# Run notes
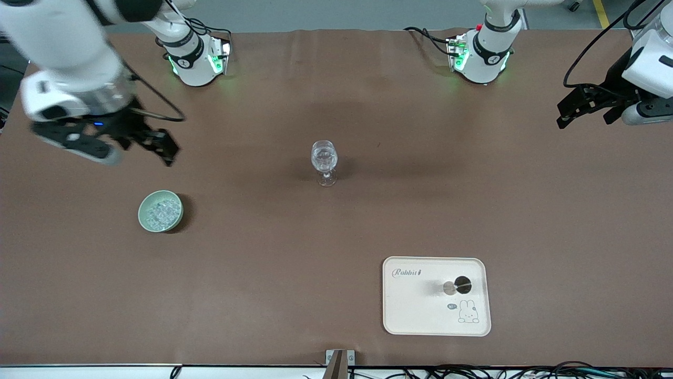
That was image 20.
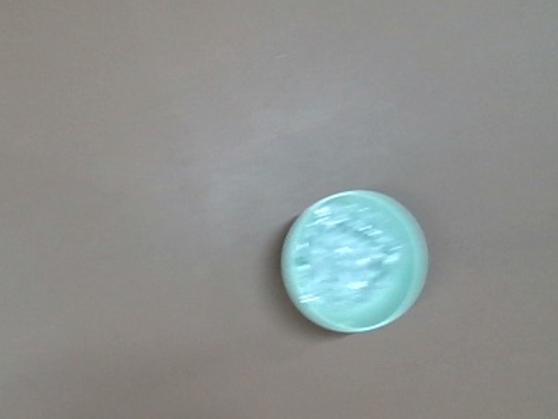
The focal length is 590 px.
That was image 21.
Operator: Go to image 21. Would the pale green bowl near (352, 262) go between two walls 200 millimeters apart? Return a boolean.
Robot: true
